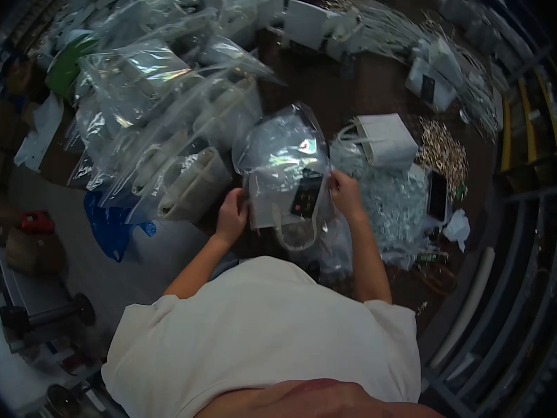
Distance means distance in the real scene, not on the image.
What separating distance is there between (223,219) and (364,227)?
0.307 m

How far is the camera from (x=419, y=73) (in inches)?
20.52

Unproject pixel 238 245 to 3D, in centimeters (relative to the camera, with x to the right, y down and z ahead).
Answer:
(-11.8, 10.9, 62.6)

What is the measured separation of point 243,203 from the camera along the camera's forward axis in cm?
50.9

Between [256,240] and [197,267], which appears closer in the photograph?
[197,267]

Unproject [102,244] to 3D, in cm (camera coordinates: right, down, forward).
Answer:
(-119.1, 24.0, 107.5)

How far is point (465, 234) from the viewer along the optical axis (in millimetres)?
553

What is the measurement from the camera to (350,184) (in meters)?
0.458

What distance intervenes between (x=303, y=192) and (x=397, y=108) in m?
0.520

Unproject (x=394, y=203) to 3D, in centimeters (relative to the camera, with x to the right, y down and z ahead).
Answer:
(33.5, -1.5, 55.3)

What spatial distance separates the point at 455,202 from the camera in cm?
58.5

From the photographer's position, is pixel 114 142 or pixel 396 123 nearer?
pixel 114 142

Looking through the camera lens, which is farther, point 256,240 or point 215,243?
point 256,240

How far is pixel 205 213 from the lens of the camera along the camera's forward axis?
0.591 metres

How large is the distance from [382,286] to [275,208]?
0.289 metres

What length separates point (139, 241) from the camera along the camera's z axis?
1.268 m

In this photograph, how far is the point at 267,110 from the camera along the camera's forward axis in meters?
0.627

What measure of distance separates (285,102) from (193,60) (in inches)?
12.44

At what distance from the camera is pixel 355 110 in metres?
0.621

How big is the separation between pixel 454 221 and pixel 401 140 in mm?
376

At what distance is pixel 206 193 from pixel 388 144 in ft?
1.592
